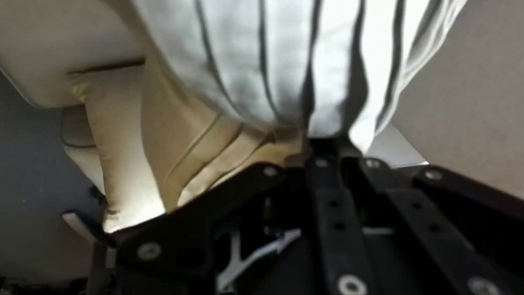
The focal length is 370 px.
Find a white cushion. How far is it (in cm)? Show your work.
Pixel: (107, 89)
Opposite edges: (106, 69), (129, 226)
Size in the image = √((129 − 106)² + (226 − 69)²) = 159 px
Real size ≈ 24.8 cm
Depth = focal length × real size ÷ size in the image = 370 × 24.8 ÷ 159 = 57.7 cm
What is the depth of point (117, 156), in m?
0.555
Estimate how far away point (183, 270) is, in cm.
8.6
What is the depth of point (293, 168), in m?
0.132
